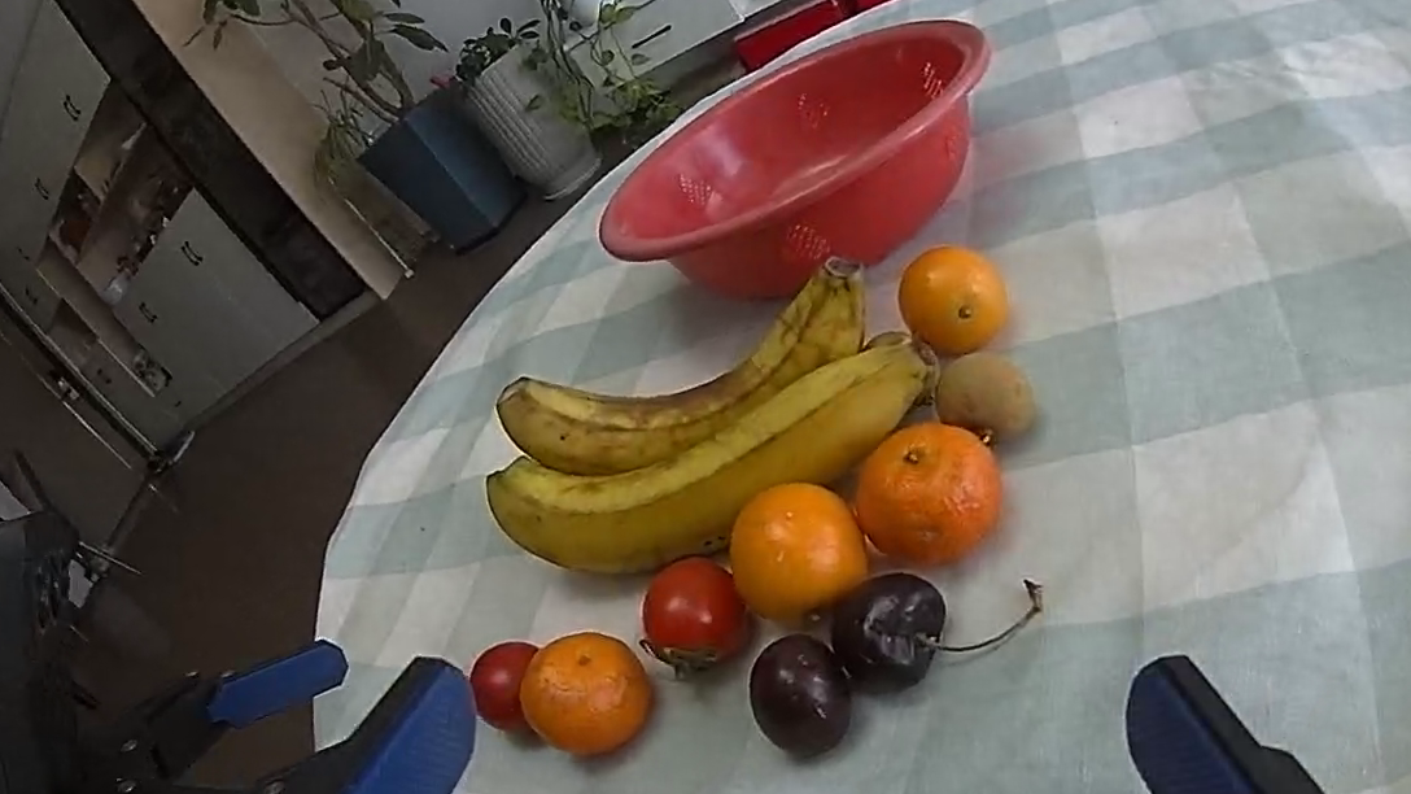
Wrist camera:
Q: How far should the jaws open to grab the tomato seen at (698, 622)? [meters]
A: Best guess: 0.03 m.
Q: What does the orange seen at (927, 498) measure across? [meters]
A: I'd estimate 0.04 m.
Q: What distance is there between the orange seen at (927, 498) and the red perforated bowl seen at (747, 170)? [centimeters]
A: Close to 27 cm.
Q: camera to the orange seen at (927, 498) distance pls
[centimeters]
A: It's 20 cm away.
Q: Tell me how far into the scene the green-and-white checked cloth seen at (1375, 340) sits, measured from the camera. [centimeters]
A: Around 18 cm.
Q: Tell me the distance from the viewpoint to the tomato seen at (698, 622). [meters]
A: About 0.22 m from the camera.
